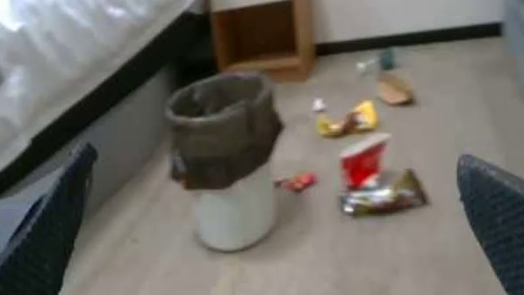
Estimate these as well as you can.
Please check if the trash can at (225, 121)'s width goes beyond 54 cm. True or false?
False.
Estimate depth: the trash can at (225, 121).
88.2 cm.
